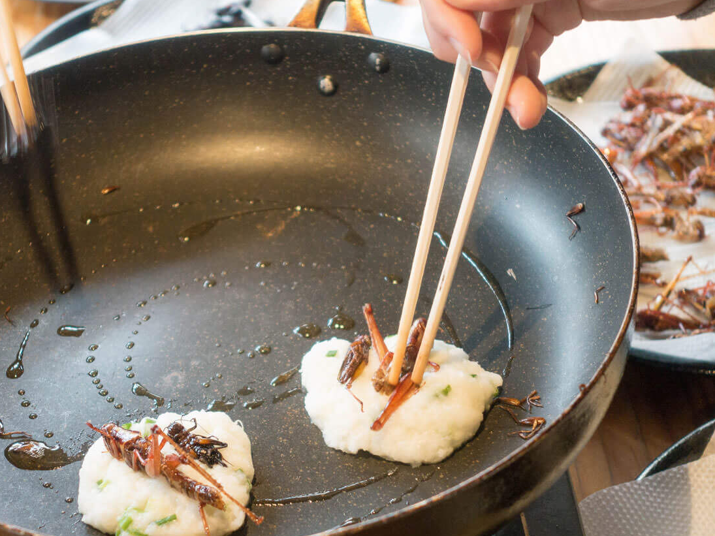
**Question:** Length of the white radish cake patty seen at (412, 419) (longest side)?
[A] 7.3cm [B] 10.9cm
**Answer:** [A] 7.3cm

